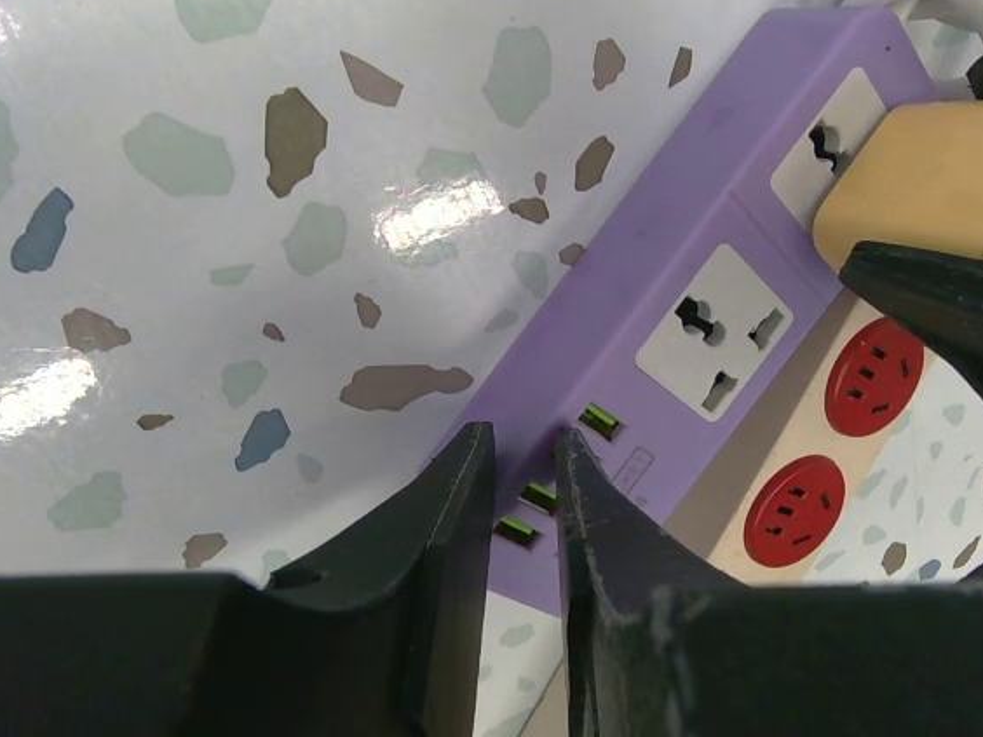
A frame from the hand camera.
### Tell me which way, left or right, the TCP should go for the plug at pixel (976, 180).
right

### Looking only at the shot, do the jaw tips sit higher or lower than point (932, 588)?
higher

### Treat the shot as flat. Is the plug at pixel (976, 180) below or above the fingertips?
above

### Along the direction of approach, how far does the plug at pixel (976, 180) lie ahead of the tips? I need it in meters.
roughly 0.022 meters

